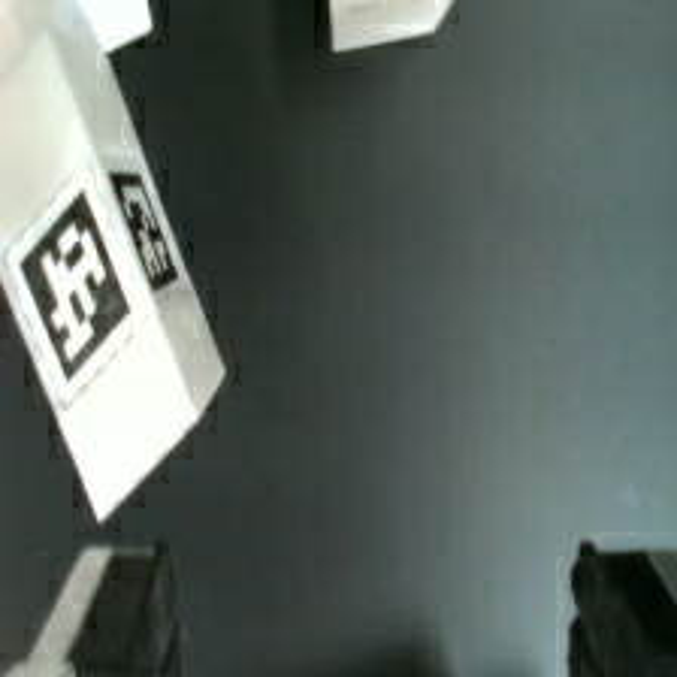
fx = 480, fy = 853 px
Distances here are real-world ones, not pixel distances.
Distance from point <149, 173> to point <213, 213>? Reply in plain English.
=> It comes to 1.9 centimeters.
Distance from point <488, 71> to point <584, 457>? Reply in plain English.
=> It comes to 7.6 centimeters.
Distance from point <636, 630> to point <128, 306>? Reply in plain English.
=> It comes to 11.0 centimeters.
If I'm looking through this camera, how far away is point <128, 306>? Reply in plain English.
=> Its depth is about 11.6 centimeters.
